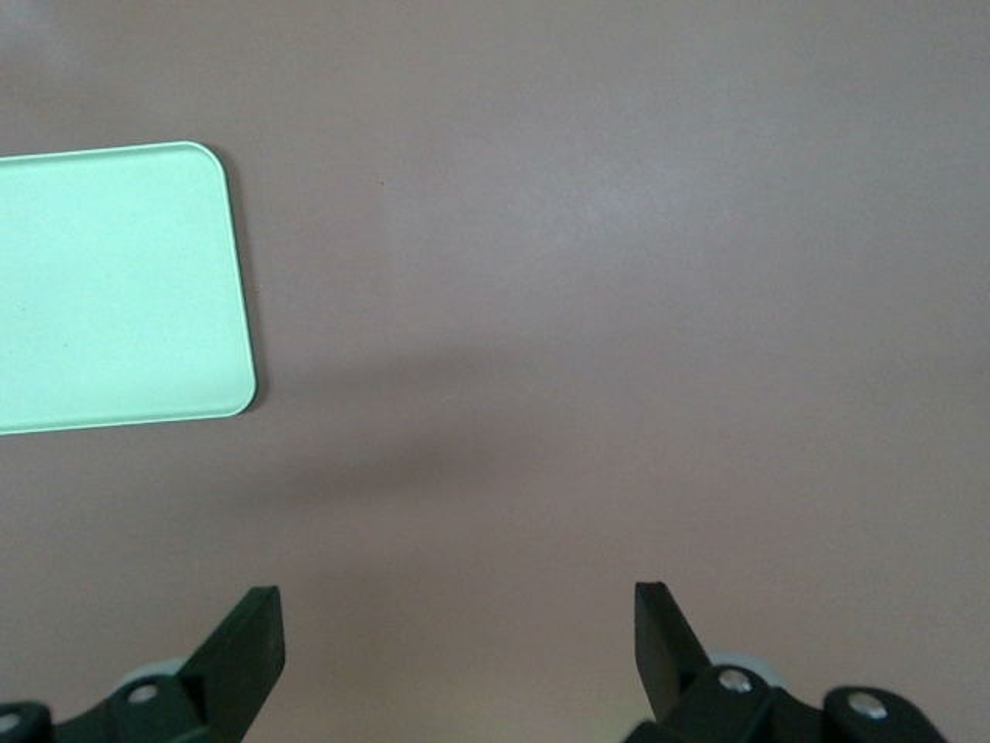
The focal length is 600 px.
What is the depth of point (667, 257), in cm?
57.4
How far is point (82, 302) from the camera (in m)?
0.59
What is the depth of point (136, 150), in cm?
56.3
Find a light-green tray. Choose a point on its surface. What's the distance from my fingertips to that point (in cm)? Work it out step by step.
Where the fingertips would meet: at (459, 592), depth ≈ 16.4 cm
Light-green tray: at (126, 324), depth ≈ 59.3 cm
Forward = object depth - fingertip depth = 59.3 - 16.4 = 42.9 cm
Right of the fingertips ≈ -36.1 cm
Down from the fingertips ≈ -10.9 cm
Straight-line distance = √(forward² + right² + down²) = √(42.9² + (-36.1)² + (-10.9)²) = 57.1 cm
